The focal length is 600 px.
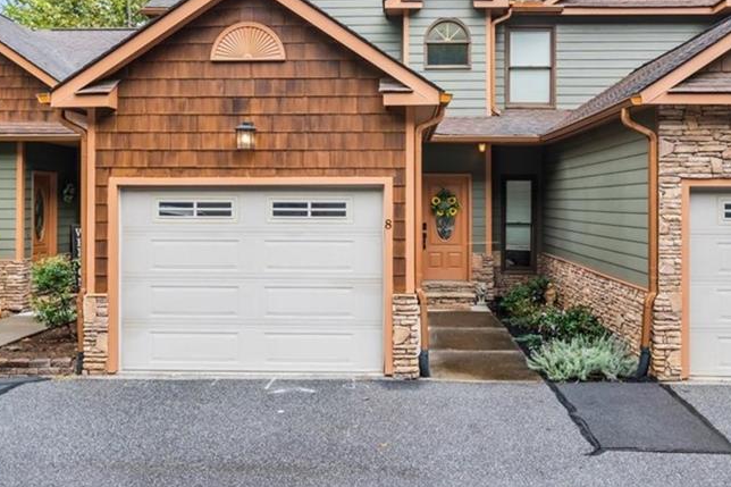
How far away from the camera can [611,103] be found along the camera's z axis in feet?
24.6

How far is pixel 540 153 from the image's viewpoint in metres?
11.5

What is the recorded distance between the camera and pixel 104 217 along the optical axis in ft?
23.2

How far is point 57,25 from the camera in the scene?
871 inches

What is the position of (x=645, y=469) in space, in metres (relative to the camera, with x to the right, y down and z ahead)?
(2.14, 1.72, 4.65)

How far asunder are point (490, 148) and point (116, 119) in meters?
6.68

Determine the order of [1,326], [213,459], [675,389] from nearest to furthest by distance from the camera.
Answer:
[213,459] < [675,389] < [1,326]

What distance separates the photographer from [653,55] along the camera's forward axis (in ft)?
37.8

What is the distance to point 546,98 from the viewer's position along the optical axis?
38.3ft

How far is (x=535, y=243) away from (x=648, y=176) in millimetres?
5065

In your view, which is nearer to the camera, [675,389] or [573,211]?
[675,389]

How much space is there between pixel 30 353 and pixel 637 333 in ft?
24.3

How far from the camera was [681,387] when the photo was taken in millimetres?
6573

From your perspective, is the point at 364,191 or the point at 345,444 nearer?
the point at 345,444

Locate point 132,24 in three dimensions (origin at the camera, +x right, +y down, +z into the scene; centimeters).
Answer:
(-897, -848, 2315)

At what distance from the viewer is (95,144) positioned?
23.0 ft

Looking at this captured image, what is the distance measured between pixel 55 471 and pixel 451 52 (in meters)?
9.30

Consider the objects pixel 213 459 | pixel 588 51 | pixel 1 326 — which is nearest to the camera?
pixel 213 459

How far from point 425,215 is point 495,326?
280 centimetres

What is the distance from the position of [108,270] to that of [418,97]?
160 inches

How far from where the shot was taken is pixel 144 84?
22.8ft

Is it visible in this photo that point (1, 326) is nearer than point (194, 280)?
No

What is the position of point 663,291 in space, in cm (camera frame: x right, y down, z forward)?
(334, 52, 670)
